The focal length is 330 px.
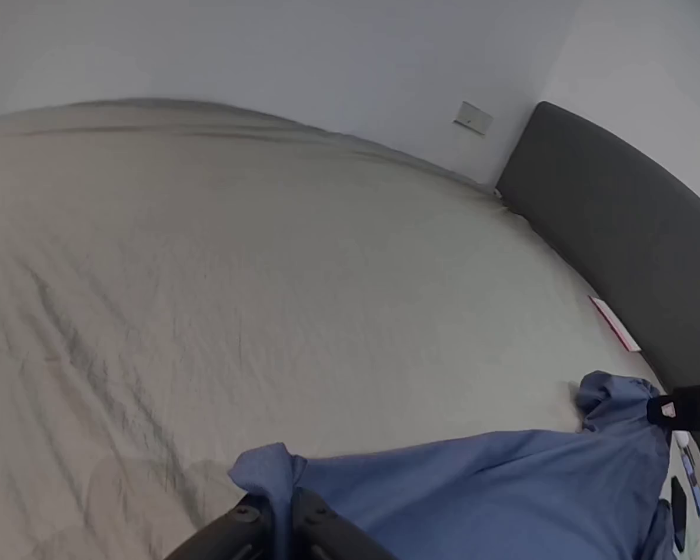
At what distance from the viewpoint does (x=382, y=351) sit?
32.3 cm

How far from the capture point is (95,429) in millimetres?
155

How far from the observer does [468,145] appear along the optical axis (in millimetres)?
1320

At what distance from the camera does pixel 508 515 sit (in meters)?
0.212

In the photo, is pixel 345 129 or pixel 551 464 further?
pixel 345 129

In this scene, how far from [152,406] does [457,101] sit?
1394mm

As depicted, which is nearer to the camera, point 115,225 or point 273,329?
point 273,329

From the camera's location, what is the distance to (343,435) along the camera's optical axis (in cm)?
23.3

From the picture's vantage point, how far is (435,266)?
526 mm

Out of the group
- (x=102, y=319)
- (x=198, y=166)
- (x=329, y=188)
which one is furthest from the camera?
(x=329, y=188)

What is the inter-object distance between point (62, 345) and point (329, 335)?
9.30 inches

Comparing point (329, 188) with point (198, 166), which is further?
point (329, 188)

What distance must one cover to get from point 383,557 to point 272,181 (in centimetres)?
57.8

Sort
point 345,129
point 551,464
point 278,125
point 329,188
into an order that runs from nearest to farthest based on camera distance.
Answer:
point 551,464 < point 329,188 < point 278,125 < point 345,129

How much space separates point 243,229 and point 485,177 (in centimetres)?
134.6

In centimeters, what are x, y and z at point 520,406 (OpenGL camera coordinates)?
(20.7, -13.5, -34.6)

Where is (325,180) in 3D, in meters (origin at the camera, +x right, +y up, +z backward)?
(-0.043, 0.199, -0.657)

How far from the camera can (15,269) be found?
0.717 ft

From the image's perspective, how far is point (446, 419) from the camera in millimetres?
286

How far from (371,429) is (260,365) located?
4.05 inches

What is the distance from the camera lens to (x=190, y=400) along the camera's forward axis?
203mm

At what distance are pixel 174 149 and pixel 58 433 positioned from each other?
1.901 ft

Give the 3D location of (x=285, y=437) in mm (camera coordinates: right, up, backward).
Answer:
(-43, -110, -212)
